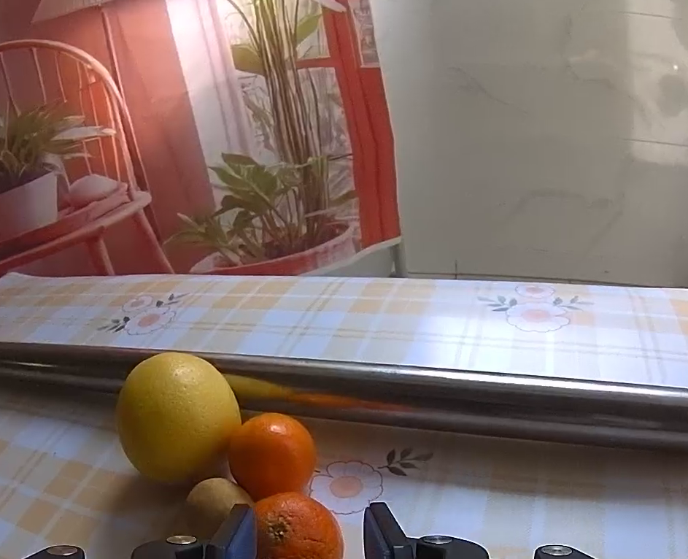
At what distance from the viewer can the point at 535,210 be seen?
51.93 inches

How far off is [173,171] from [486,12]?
0.787m

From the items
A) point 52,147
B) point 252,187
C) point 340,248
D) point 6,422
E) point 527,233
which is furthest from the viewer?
point 527,233

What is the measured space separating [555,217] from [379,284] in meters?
1.060

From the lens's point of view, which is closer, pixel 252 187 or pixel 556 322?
pixel 556 322

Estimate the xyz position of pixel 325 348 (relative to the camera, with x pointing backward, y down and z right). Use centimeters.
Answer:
(-32.9, 4.2, -1.1)

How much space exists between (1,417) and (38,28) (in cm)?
75.8

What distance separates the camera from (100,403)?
30.9 cm

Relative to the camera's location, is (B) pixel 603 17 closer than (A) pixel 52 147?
No

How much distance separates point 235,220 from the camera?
3.492 ft

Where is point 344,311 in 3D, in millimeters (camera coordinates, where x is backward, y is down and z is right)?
(-370, 22, 0)

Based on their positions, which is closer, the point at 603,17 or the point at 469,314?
the point at 469,314

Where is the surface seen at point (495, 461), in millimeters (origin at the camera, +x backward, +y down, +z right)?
(-226, 78, 68)

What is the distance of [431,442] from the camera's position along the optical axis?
24.3cm

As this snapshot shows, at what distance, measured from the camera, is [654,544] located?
6.66 inches

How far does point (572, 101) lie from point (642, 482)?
1.191 m

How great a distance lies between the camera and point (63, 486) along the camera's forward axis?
0.246 metres

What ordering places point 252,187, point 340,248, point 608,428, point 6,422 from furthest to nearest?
point 340,248 → point 252,187 → point 6,422 → point 608,428

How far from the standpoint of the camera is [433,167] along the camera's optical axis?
1330mm

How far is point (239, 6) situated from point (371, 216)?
0.528m

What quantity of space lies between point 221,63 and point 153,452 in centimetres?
88.8

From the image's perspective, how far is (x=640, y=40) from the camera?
1.075m

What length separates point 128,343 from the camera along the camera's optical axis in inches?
14.72
